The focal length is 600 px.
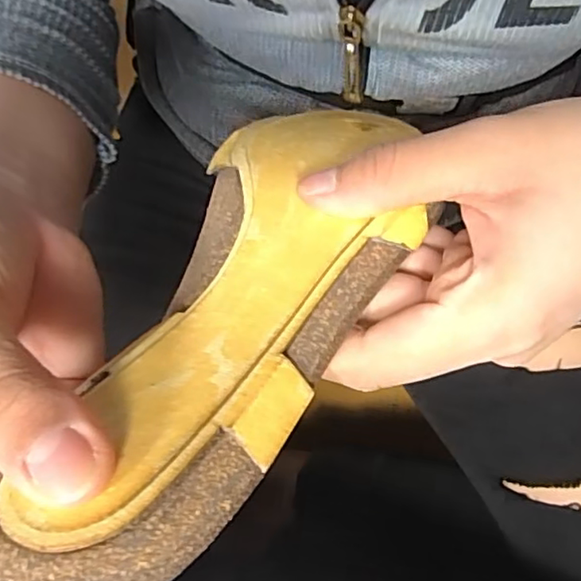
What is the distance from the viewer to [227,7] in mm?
230

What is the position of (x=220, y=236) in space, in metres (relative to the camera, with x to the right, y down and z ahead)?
(-0.021, -0.016, 0.203)

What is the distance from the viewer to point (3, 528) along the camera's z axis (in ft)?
0.402

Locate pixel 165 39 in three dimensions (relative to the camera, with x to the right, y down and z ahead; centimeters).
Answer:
(-7.6, -15.6, 41.1)

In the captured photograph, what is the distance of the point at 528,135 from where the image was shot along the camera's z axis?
163 millimetres

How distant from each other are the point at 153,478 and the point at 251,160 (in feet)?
0.413

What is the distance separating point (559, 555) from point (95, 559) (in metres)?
0.390

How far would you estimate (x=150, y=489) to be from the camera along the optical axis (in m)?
0.126

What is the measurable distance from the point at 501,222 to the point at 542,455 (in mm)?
309

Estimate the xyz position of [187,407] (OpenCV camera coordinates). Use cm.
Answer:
(-2.4, 2.9, 14.4)

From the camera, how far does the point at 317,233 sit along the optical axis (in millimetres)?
188

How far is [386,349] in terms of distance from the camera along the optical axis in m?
0.161

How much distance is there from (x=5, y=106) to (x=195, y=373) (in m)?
0.143

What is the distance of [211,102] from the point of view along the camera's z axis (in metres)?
0.375

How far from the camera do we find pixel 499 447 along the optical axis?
426 millimetres

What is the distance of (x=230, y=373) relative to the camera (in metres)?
0.153

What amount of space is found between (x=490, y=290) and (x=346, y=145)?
0.091m
